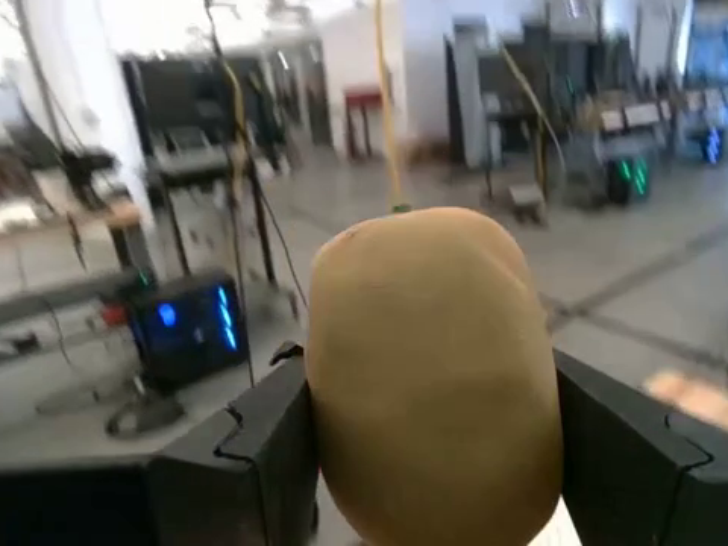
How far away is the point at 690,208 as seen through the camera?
13.810 feet

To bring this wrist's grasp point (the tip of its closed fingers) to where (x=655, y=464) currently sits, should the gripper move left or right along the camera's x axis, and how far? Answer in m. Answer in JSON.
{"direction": "right", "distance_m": 0.024}

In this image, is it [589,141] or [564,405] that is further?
[589,141]

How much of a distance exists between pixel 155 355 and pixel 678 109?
195.90 inches

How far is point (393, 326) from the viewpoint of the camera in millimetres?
84

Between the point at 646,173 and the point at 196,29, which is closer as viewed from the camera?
the point at 196,29

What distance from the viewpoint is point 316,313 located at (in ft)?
0.30

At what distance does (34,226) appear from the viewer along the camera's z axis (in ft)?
5.39

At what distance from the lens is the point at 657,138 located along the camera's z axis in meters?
4.49

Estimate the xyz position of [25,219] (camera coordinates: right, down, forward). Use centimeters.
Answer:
(-110.7, -17.5, 164.5)

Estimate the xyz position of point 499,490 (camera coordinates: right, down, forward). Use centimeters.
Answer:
(2.3, 3.6, 8.0)

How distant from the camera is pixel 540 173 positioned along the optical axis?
446.2cm

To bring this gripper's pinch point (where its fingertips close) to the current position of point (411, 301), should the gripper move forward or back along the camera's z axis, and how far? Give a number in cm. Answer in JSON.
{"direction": "back", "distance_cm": 2.4}

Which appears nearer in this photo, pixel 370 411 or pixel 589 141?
pixel 370 411

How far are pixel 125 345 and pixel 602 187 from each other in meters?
4.11

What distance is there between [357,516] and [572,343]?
2621mm

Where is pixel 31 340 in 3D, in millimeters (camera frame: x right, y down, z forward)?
(-1664, 340, 2510)

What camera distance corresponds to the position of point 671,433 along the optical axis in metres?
0.06

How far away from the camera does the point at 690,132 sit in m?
4.66

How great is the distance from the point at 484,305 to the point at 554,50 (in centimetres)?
482.1

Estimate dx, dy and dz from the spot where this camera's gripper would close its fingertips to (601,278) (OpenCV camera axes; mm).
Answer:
(1523, 15, 2989)

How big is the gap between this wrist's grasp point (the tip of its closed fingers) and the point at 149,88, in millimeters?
2354

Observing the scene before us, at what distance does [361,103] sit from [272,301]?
3285mm

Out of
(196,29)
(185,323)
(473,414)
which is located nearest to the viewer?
(473,414)

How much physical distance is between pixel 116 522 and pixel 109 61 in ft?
12.06

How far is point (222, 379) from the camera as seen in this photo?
7.595 ft

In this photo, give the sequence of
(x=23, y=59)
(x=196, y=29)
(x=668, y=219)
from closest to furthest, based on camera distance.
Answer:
(x=23, y=59)
(x=196, y=29)
(x=668, y=219)
